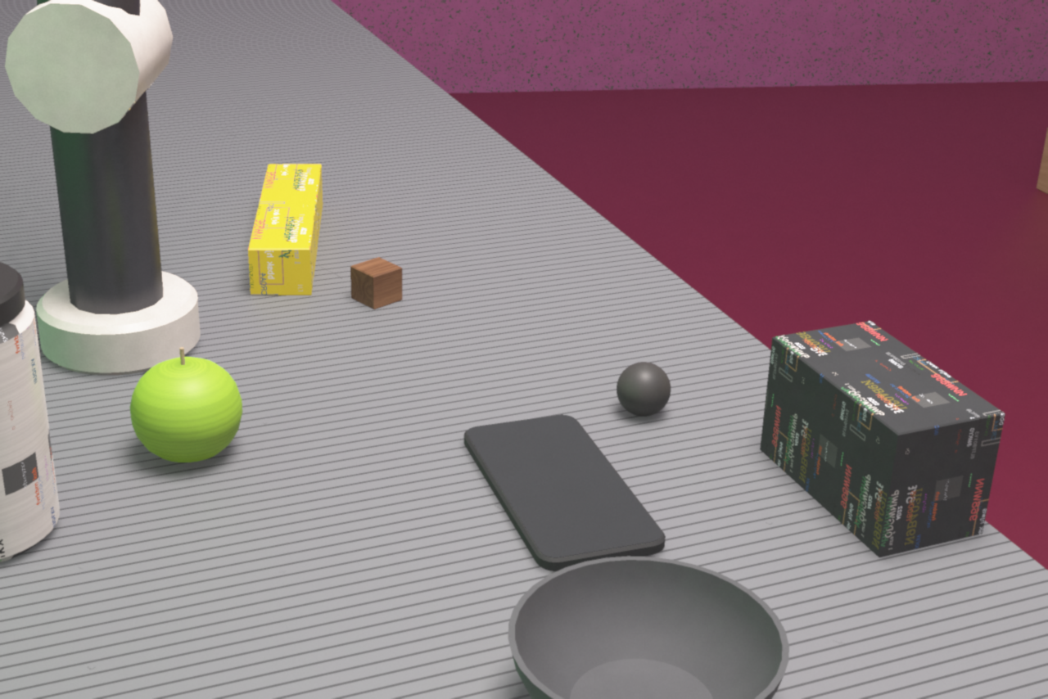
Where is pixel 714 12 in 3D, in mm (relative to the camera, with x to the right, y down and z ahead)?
(573, -1014, 4449)

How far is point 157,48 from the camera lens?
0.911m

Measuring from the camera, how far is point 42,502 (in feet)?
2.510

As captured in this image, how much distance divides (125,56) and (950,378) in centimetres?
50.6

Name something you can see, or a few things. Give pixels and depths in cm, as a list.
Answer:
- cube (376, 283): 104.7 cm
- box (880, 437): 76.7 cm

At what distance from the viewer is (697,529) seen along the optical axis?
80.6 cm

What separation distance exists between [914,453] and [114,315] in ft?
1.668

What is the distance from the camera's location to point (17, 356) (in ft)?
2.375

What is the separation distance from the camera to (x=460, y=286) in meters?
1.097

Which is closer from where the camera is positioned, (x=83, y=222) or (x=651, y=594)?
(x=651, y=594)

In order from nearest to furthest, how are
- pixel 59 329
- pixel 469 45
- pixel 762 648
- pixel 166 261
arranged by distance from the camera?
pixel 762 648 < pixel 59 329 < pixel 166 261 < pixel 469 45

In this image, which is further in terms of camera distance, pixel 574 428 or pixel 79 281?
pixel 79 281

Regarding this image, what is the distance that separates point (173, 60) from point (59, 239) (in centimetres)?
54.2

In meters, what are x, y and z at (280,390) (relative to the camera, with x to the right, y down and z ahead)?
(-0.155, 0.026, 0.941)

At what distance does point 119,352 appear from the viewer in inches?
37.10

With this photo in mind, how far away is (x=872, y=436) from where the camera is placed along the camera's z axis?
0.774 metres

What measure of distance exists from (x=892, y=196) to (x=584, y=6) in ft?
3.892

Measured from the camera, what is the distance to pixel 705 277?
10.475 feet
